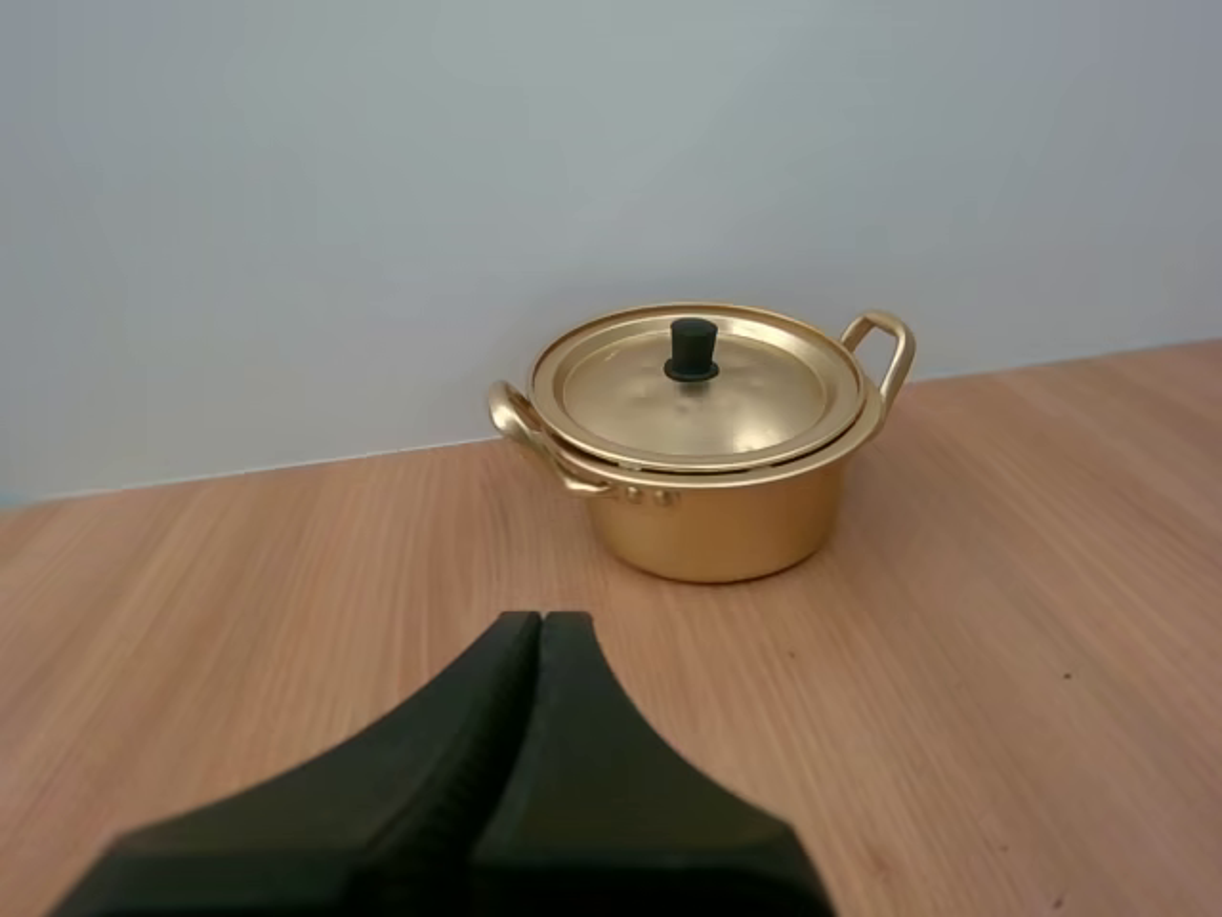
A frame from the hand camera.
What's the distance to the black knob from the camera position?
0.353 m
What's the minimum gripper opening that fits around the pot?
0.153 m
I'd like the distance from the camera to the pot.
0.335 m
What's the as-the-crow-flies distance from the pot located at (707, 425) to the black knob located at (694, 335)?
0.047 m
